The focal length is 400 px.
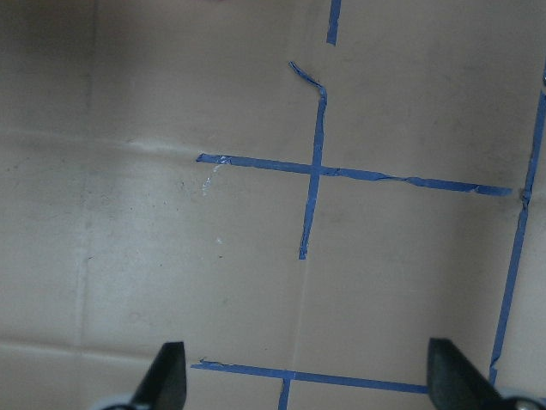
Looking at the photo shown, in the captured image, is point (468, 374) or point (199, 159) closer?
point (468, 374)

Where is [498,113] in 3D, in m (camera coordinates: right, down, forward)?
(0.246, -0.099, 0.434)

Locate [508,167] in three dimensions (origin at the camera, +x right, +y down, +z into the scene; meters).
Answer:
(0.261, -0.042, 0.440)

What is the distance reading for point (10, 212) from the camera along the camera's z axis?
1.473ft

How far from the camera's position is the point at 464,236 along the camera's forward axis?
0.449 meters

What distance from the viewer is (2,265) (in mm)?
456

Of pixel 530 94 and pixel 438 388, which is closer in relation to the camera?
pixel 438 388

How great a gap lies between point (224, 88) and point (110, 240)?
0.212m

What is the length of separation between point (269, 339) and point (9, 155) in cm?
35.7

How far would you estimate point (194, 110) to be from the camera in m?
0.435

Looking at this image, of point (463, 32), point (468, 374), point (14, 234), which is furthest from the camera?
point (14, 234)

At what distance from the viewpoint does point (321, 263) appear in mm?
454

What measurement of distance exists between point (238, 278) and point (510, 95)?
36.1 cm

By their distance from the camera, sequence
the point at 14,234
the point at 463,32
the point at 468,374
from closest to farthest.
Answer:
the point at 468,374 → the point at 463,32 → the point at 14,234

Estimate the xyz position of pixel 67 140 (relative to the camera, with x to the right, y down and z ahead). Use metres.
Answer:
(-0.226, -0.071, 0.440)

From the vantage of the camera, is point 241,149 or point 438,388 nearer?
point 438,388

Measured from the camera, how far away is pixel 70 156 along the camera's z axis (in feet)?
1.448

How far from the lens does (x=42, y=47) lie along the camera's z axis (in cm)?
42.9

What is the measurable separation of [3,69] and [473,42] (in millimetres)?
507

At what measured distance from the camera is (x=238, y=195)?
0.445m

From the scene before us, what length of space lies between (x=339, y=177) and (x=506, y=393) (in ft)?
1.075

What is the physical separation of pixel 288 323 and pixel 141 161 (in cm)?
24.8

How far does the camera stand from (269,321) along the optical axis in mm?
461
